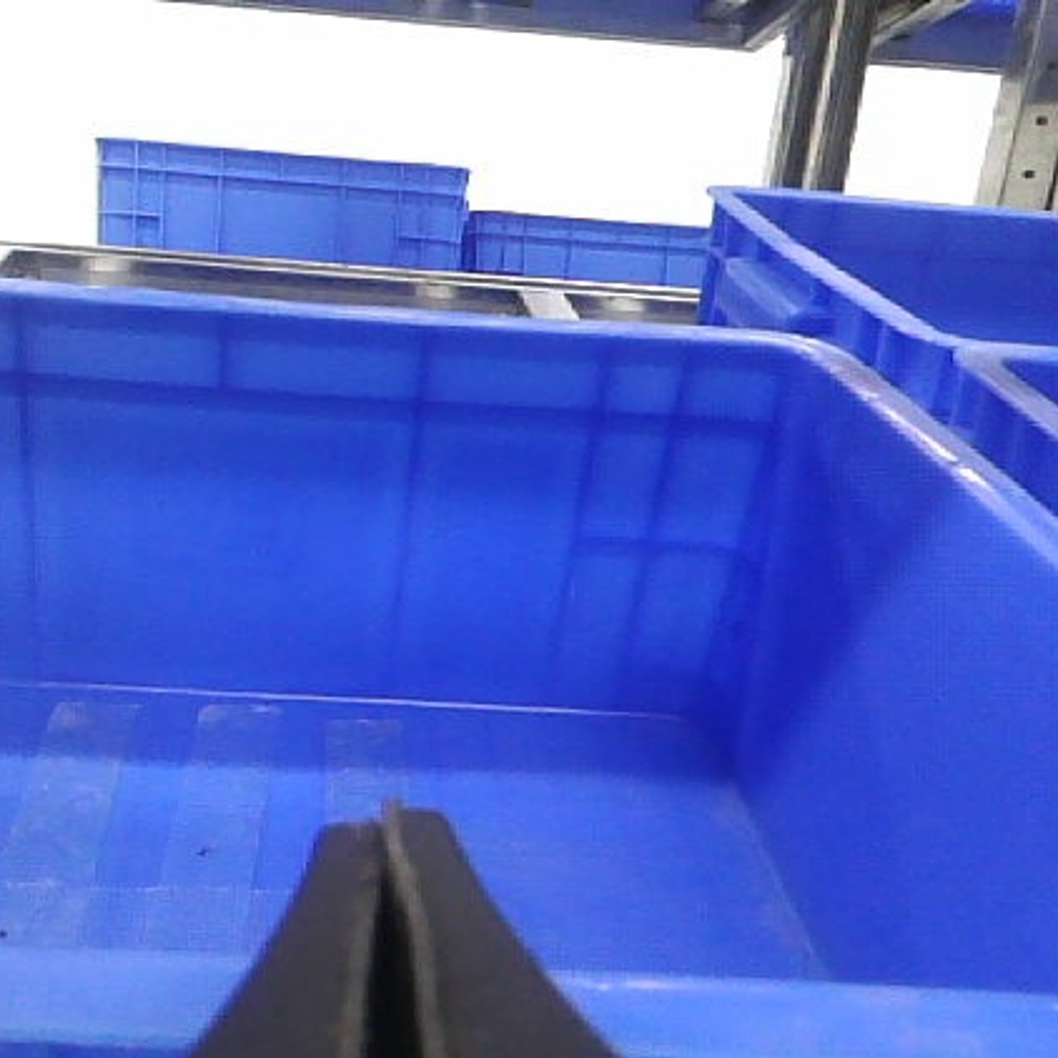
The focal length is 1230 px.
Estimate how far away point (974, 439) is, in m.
0.414
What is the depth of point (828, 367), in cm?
41.5
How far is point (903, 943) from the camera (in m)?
0.339
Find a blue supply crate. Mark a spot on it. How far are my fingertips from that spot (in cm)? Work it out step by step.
Where the fingertips would meet: pixel (392, 912), depth: about 11.7 cm
Blue supply crate: pixel (176, 199), depth: about 143.4 cm
Forward = object depth - fingertip depth = 143.4 - 11.7 = 131.7 cm
Right of the fingertips: about -21.6 cm
Down from the fingertips: about -46.5 cm
Total distance = sqrt(forward^2 + right^2 + down^2) = sqrt(131.7^2 + (-21.6)^2 + (-46.5)^2) = 141.3 cm
